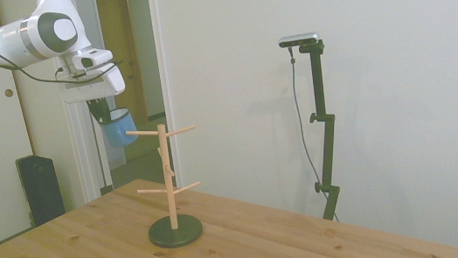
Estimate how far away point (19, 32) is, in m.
0.720
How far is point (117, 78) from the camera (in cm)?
83.0
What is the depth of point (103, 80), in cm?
83.1
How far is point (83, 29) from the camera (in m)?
0.829
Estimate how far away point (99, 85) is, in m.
0.845
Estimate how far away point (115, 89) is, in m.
0.827
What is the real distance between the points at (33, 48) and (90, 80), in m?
0.160
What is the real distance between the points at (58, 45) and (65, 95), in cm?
21.0
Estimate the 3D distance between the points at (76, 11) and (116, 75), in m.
0.174
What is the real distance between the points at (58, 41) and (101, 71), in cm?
11.8
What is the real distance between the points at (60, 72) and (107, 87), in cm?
16.7
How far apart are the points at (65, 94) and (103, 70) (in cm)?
17.4
